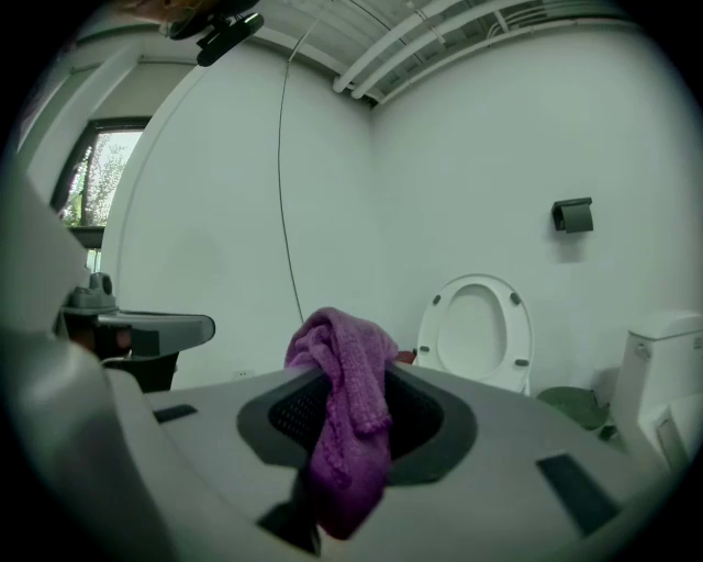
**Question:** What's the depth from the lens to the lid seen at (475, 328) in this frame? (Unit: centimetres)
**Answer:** 47.1

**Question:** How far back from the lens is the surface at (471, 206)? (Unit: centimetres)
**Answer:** 72.4

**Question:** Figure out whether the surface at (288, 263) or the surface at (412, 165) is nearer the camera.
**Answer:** surface at (288, 263)

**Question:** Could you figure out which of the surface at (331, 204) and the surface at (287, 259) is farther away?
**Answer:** surface at (331, 204)

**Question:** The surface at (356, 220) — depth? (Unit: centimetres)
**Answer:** 103.9

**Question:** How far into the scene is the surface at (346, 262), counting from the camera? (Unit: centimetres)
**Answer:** 96.7

